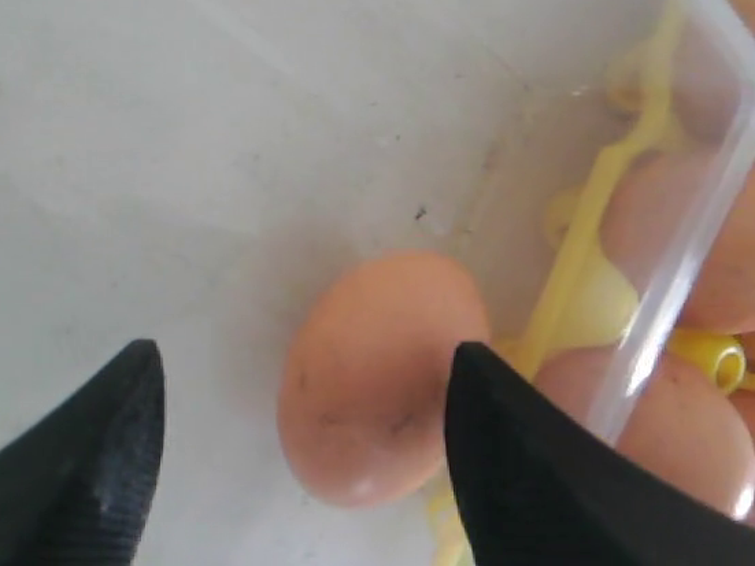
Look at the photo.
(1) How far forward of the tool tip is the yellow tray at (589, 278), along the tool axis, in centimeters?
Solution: 3.6 cm
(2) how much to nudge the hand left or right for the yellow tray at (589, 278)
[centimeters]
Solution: 6.3 cm right
